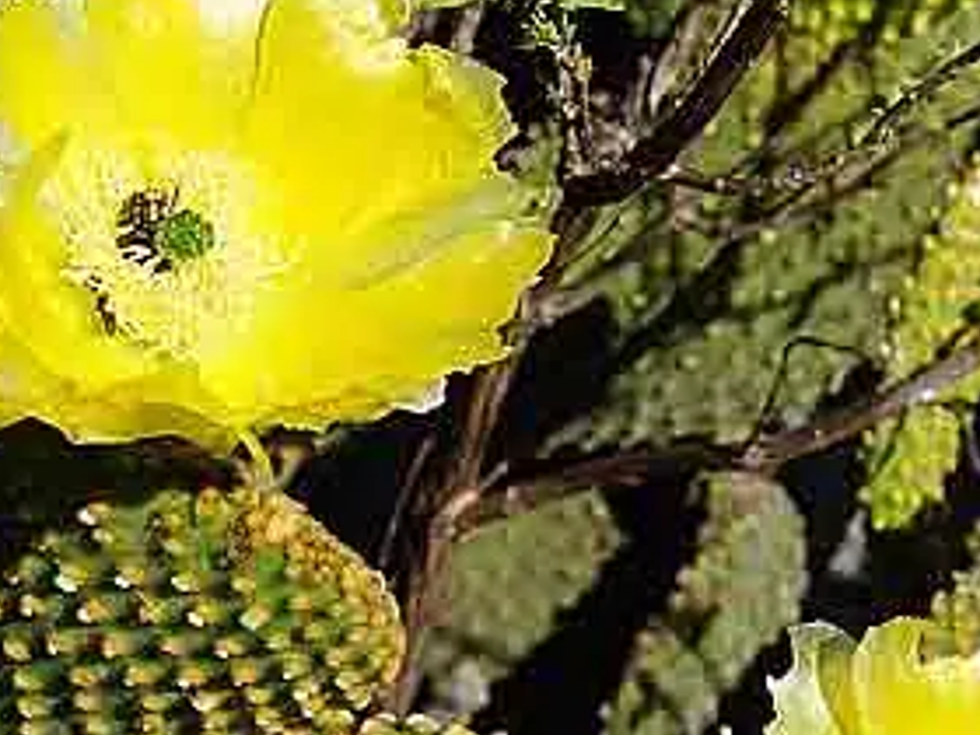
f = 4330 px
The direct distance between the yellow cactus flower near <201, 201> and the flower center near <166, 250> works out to 1.3 cm.
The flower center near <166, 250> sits 39.2 cm from the camera.
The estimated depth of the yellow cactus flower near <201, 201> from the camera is 40.3 cm.
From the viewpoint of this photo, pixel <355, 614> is 43.4 cm away.
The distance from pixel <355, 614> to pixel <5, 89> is 7.2 cm.
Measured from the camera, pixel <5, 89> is 38.8 cm away.
